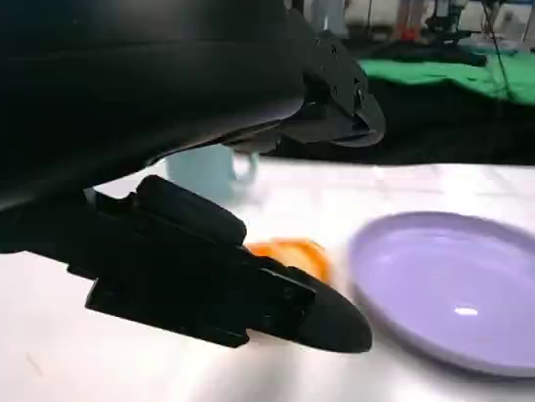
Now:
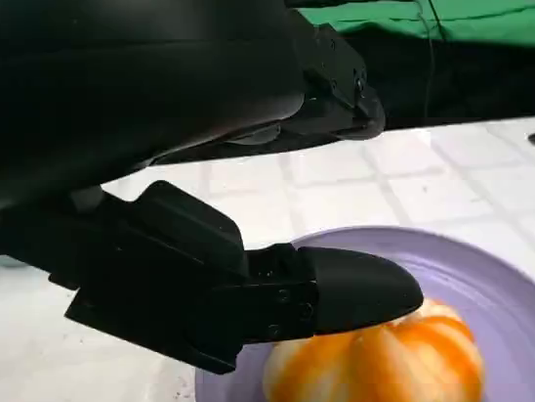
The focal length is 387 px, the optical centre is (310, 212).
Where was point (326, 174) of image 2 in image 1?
[408, 186]
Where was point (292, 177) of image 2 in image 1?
[381, 184]
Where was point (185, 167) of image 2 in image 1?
[295, 166]
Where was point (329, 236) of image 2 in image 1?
[421, 216]
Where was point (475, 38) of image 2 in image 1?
out of view
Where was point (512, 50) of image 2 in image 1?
out of view
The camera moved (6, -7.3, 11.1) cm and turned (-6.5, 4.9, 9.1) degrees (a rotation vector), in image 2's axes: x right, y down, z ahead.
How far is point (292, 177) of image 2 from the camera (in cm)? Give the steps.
In image 1: (381, 184)
Lens distortion: small
With the camera's turn undone = (381, 184) rotated by (6.5, -4.9, -9.1) degrees = (339, 132)
Parallax in x = 339 - 292 = 47 px
Pixels from centre = 339 - 310 = 29 px
Depth = (focal length × move right - pixels from centre × move ahead) / parallax = (387 × 6 - 29 × 11.1) / 47 = (2322 - 321.9) / 47 = 2000.1 / 47 = 42.6 cm
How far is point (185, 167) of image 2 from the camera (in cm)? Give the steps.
In image 1: (295, 166)
Lens distortion: small
With the camera's turn undone = (295, 166) rotated by (6.5, -4.9, -9.1) degrees = (250, 126)
Parallax in x = 250 - 185 = 65 px
Pixels from centre = 250 - 310 = -60 px
Depth = (focal length × move right - pixels from centre × move ahead) / parallax = (387 × 6 - (-60) × 11.1) / 65 = (2322 - (-666)) / 65 = 2988 / 65 = 46.0 cm
